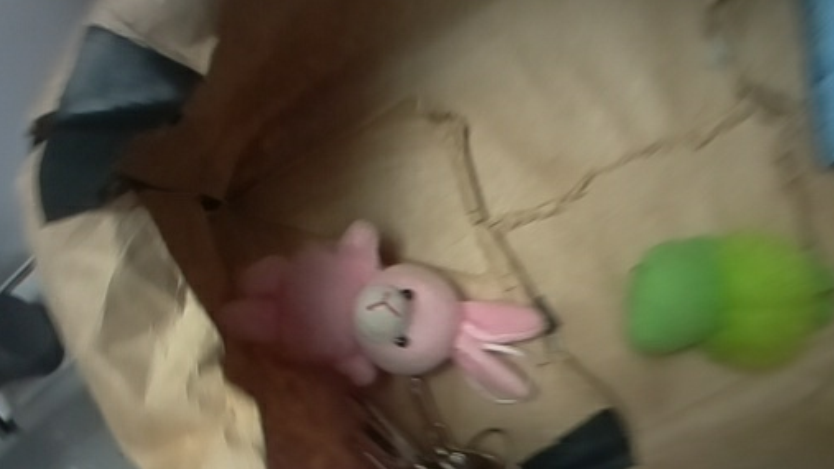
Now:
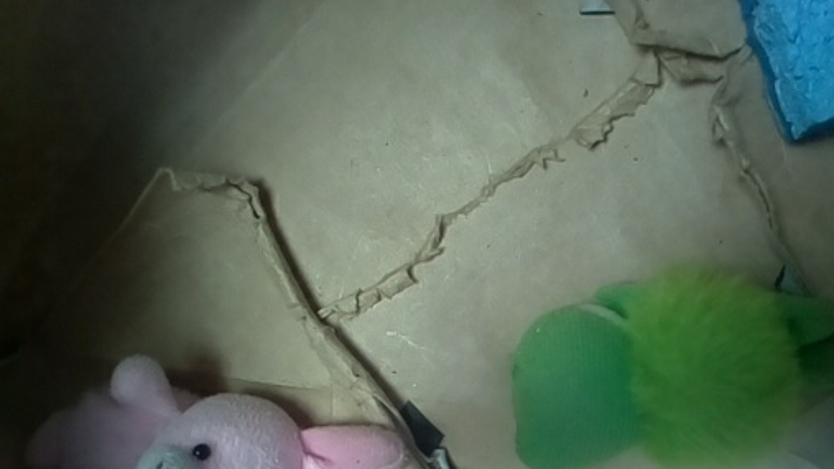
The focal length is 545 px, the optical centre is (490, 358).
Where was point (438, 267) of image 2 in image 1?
[579, 205]
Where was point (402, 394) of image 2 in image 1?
[537, 289]
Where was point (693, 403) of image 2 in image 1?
[750, 306]
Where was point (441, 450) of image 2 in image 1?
[559, 333]
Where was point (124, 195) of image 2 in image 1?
[354, 108]
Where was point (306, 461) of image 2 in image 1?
[464, 323]
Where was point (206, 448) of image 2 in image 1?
[411, 292]
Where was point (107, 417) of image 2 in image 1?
[328, 261]
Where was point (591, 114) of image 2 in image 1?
[701, 126]
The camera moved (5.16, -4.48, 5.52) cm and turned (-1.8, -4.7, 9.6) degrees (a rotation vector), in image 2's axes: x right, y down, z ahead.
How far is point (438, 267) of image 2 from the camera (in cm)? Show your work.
Same point in image 1: (579, 205)
Lens distortion: small
Without the rotation = (579, 205) rotated by (1.8, 4.7, -9.6) degrees = (597, 167)
Disparity in x = 597 − 438 = 159 px
Pixels from centre = 597 − 490 = 107 px
Depth = (focal length × move right − pixels from centre × move ahead) / disparity = (545 × 5.16 − 107 × 5.52) / 159 = (2812.2 − 590.64) / 159 = 2221.56 / 159 = 14.0 cm
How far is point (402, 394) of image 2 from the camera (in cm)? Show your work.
Same point in image 1: (537, 289)
Lens distortion: small
Without the rotation = (537, 289) rotated by (1.8, 4.7, -9.6) degrees = (569, 260)
Disparity in x = 569 − 402 = 167 px
Pixels from centre = 569 − 490 = 79 px
Depth = (focal length × move right − pixels from centre × move ahead) / disparity = (545 × 5.16 − 79 × 5.52) / 167 = (2812.2 − 436.08) / 167 = 2376.12 / 167 = 14.2 cm
